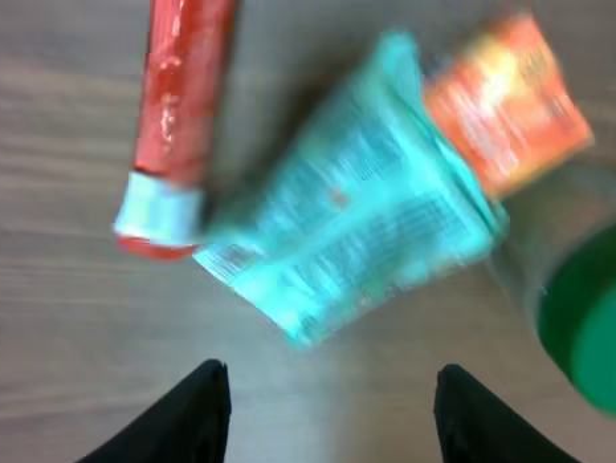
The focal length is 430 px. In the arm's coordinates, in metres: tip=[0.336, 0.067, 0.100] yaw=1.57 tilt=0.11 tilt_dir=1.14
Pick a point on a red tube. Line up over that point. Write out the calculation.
Red tube: pixel (156, 226)
Going straight down, the gripper lands at: (318, 232)
Error right in the picture: about -0.061 m
Error up in the picture: about 0.000 m
Picture right, in the arm's axes = (cos(yaw), sin(yaw)) = (cos(1.57), sin(1.57)) = (0.001, 1.000)
Picture up, in the arm's axes = (-sin(yaw), cos(yaw)) = (-1.000, 0.001)
Move = error right * picture right + error up * picture up = -0.061 * (0.001, 1.000) + 0.000 * (-1.000, 0.001) = (0.000, -0.061) m
New position = tip + move = (0.336, 0.067) + (0.000, -0.061) = (0.336, 0.006) m
Length of the move = sqrt(0.000^2 + (-0.061)^2) = 0.061 m
Lined up before moving (within 0.02 m)? 0.061 >= 0.02, so no
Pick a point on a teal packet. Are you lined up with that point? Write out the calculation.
Teal packet: pixel (368, 215)
Going straight down, the gripper lands at: (318, 232)
Error right in the picture: about 0.017 m
Error up in the picture: about 0.010 m
Picture right, in the arm's axes = (cos(yaw), sin(yaw)) = (cos(1.57), sin(1.57)) = (0.001, 1.000)
Picture up, in the arm's axes = (-sin(yaw), cos(yaw)) = (-1.000, 0.001)
Move = error right * picture right + error up * picture up = 0.017 * (0.001, 1.000) + 0.010 * (-1.000, 0.001) = (-0.010, 0.017) m
New position = tip + move = (0.336, 0.067) + (-0.010, 0.017) = (0.326, 0.084) m
Length of the move = sqrt((-0.010)^2 + 0.017^2) = 0.01972 m
Lined up (within 0.02 m)? 0.01972 < 0.02, so yes
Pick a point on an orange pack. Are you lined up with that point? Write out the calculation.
Orange pack: pixel (506, 116)
Going straight down, the gripper lands at: (318, 232)
Error right in the picture: about 0.067 m
Error up in the picture: about 0.041 m
Picture right, in the arm's axes = (cos(yaw), sin(yaw)) = (cos(1.57), sin(1.57)) = (0.001, 1.000)
Picture up, in the arm's axes = (-sin(yaw), cos(yaw)) = (-1.000, 0.001)
Move = error right * picture right + error up * picture up = 0.067 * (0.001, 1.000) + 0.041 * (-1.000, 0.001) = (-0.041, 0.067) m
New position = tip + move = (0.336, 0.067) + (-0.041, 0.067) = (0.295, 0.134) m
Length of the move = sqrt((-0.041)^2 + 0.067^2) = 0.079 m
Lined up (within 0.02 m)? 0.079 >= 0.02, so no
